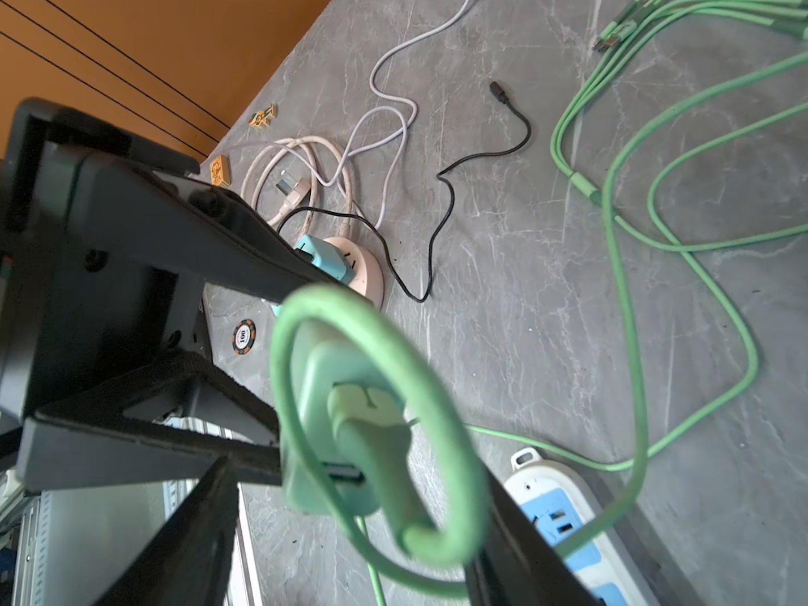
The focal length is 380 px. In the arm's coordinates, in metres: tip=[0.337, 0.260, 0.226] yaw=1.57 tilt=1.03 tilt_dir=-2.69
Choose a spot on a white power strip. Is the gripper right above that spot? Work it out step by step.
White power strip: pixel (553, 496)
Where the gripper would land: (349, 475)
Error right in the image: about 0.011 m
Error up in the image: about -0.019 m
Image right, in the arm's axes = (cos(yaw), sin(yaw)) = (cos(1.57), sin(1.57)) = (0.001, 1.000)
Image up, in the arm's axes = (-sin(yaw), cos(yaw)) = (-1.000, 0.001)
Move = error right * image right + error up * image up = 0.011 * (0.001, 1.000) + (-0.019) * (-1.000, 0.001) = (0.019, 0.011) m
New position = tip + move = (0.337, 0.260) + (0.019, 0.011) = (0.356, 0.271) m
Length of the move = sqrt(0.019^2 + 0.011^2) = 0.022 m
Lined up (within 0.02 m)? 0.022 >= 0.02, so no
